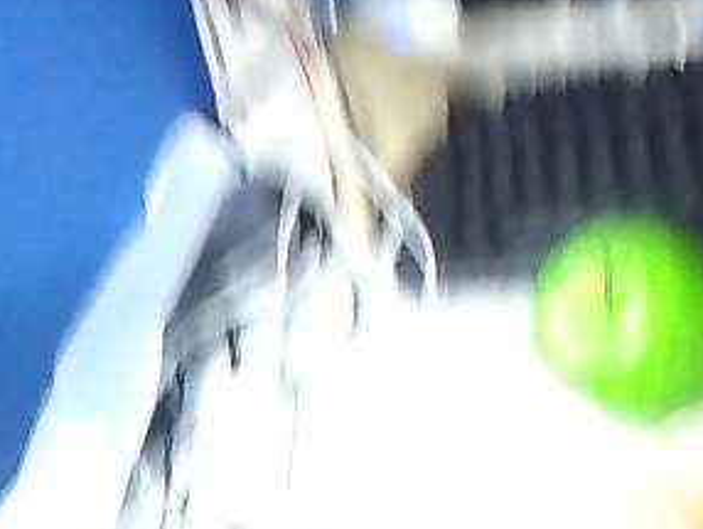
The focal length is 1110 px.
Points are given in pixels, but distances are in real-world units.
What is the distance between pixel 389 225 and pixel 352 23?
4.50 inches

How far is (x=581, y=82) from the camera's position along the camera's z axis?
583mm

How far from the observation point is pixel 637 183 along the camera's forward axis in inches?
20.39

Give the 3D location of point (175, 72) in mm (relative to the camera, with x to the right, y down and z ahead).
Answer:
(-121, -131, 776)

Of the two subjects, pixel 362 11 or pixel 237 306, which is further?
pixel 237 306

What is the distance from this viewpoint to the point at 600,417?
1.613 ft

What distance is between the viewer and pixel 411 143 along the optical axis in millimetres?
642

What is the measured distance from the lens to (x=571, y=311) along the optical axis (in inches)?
17.69

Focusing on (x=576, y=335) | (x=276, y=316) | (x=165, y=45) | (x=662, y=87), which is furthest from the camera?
(x=165, y=45)

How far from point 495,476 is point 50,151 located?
1.211 ft

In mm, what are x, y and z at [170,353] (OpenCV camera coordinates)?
(-114, 56, 701)

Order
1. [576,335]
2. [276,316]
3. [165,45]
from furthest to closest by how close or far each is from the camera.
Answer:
[165,45] > [276,316] > [576,335]

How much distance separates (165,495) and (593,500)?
0.869ft

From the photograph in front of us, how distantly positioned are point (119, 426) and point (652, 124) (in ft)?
1.119

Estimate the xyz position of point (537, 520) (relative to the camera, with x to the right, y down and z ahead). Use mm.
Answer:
(80, 110, 475)

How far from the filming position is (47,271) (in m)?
0.715

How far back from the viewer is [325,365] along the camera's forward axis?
0.626 metres

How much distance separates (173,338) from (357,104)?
200 mm

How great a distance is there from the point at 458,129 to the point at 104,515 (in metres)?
0.294

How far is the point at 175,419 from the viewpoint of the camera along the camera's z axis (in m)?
0.665

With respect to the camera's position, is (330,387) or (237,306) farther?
(237,306)

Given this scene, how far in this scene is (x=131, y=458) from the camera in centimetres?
63.5

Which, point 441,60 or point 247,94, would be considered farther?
point 247,94
